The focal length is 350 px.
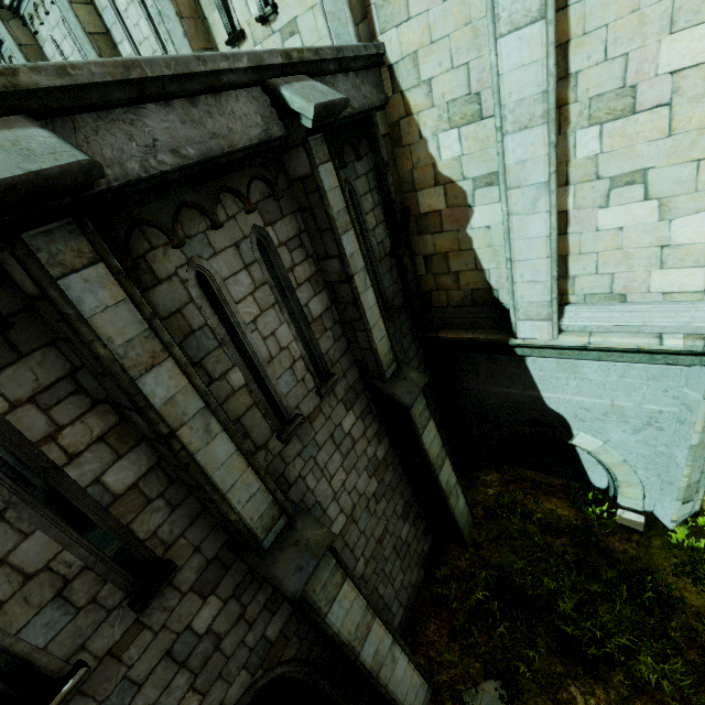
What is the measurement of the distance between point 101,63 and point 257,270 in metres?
2.23

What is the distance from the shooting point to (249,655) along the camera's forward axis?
15.0ft

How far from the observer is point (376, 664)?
5.45 metres

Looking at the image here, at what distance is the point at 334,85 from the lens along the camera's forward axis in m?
5.10

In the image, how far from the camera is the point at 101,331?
2.76 metres

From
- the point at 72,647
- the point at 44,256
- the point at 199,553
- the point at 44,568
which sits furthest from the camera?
the point at 199,553

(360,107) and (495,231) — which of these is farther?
(495,231)

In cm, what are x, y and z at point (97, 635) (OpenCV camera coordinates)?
(-237, 262, 327)

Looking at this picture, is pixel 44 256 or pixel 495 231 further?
pixel 495 231

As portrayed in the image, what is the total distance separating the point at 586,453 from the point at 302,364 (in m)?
7.28

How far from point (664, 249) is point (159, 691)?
337 inches

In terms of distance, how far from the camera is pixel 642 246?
5.37 meters

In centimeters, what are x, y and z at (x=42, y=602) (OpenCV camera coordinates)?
(-258, 208, 293)

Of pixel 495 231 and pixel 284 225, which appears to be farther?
pixel 495 231

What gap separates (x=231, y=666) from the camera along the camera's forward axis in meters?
4.38

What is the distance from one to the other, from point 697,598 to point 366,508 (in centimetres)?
638

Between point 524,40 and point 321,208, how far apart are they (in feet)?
11.0

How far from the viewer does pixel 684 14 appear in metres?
4.07

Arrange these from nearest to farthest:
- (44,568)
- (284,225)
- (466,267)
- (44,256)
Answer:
(44,256) → (44,568) → (284,225) → (466,267)

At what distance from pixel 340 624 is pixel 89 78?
649 centimetres

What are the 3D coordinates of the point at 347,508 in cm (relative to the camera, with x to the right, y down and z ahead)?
(-9, 271, 612)

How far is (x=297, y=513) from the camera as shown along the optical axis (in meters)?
4.58

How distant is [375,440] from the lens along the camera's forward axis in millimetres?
6770
